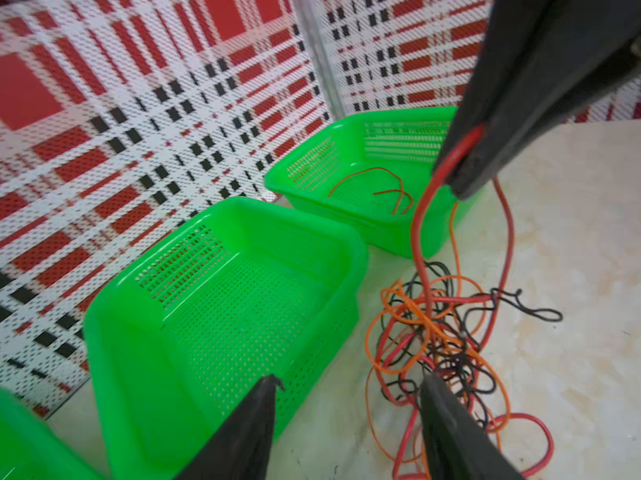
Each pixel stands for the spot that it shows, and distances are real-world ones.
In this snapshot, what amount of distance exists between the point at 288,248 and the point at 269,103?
418 mm

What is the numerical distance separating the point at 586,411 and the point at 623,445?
0.023m

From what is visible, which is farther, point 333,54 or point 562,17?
point 333,54

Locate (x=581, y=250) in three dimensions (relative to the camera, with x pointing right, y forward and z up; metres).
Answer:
(0.288, 0.272, -0.011)

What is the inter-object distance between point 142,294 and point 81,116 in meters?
0.273

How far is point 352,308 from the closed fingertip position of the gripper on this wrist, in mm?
201

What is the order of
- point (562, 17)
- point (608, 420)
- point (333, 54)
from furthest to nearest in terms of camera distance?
point (333, 54) > point (608, 420) > point (562, 17)

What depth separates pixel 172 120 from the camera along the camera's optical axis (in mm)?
540

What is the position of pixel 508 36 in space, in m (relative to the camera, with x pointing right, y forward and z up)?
(0.048, 0.064, 0.049)

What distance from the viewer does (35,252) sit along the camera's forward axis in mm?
446

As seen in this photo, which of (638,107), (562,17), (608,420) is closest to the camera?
(562,17)

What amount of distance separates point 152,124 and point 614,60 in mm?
609

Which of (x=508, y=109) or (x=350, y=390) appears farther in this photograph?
(x=350, y=390)

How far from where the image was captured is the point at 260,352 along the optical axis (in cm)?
35.3

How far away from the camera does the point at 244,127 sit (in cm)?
64.2

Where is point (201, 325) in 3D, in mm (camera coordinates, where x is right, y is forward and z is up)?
(-179, 435, -122)

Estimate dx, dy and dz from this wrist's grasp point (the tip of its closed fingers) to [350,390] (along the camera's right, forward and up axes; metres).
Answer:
(0.023, 0.179, -0.094)

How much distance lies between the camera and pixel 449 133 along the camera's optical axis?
0.082 meters

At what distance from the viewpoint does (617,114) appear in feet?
1.433

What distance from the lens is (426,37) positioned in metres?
0.553

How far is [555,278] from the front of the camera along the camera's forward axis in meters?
0.263

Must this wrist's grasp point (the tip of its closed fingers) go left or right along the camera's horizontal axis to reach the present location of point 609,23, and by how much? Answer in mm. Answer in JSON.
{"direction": "right", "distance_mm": 54}

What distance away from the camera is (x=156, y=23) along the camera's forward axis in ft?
1.614

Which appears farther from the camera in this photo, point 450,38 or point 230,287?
point 450,38

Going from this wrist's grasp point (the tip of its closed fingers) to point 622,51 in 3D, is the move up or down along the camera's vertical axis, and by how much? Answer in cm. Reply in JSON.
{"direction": "up", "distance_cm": 10.5}

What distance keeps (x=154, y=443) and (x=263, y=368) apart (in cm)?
12.1

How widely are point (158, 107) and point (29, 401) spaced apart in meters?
0.493
